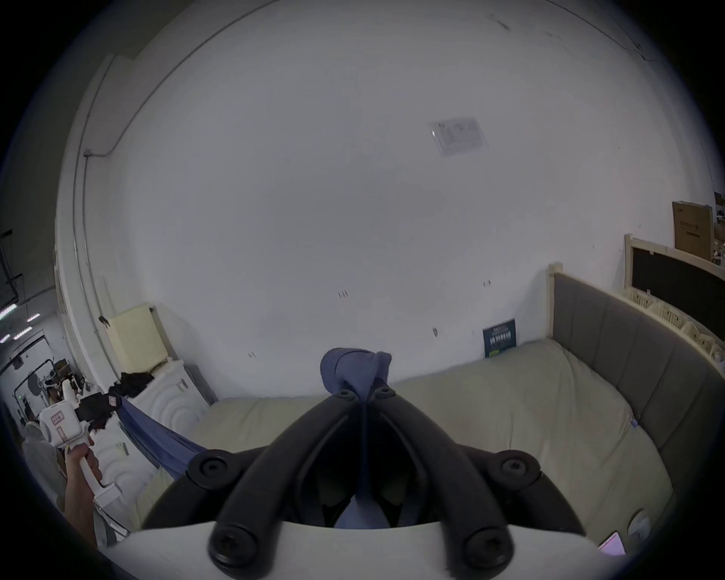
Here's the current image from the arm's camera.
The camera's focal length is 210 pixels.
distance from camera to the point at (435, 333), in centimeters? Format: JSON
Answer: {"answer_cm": 91.7}
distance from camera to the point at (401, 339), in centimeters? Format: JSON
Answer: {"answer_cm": 94.4}
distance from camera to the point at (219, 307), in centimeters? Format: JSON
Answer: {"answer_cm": 103.6}
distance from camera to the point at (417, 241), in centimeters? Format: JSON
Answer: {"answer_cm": 82.0}
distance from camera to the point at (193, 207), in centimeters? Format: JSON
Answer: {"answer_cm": 90.0}
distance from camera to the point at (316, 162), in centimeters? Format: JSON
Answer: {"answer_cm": 77.7}
